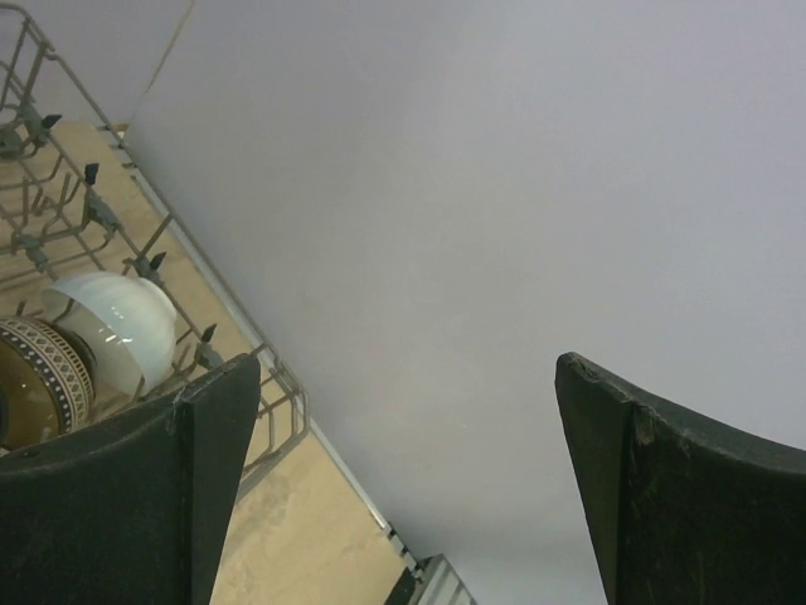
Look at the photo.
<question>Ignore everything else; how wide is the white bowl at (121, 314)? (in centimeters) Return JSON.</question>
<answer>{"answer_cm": 10.6}</answer>
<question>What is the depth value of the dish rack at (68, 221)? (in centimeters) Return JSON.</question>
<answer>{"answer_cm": 52.9}</answer>
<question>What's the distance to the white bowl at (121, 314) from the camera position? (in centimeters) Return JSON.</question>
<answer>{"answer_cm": 39.0}</answer>
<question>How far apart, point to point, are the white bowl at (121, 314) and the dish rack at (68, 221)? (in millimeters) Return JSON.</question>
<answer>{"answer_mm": 222}</answer>
